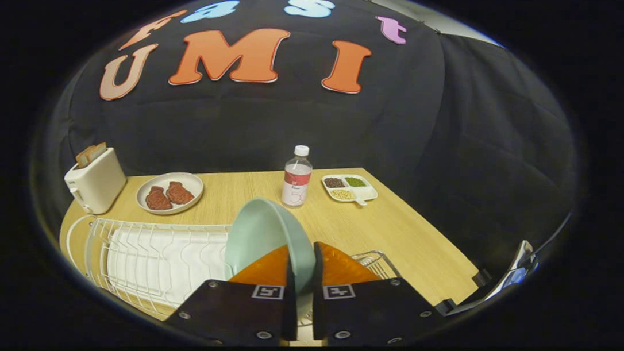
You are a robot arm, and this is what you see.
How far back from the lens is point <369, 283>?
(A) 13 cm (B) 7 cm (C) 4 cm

B

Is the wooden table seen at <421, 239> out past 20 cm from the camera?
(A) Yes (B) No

A

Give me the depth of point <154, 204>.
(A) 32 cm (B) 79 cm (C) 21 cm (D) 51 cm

A

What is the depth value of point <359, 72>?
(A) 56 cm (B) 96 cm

A

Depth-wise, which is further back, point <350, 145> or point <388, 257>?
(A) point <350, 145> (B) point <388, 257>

A

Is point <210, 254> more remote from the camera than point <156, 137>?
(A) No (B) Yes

A

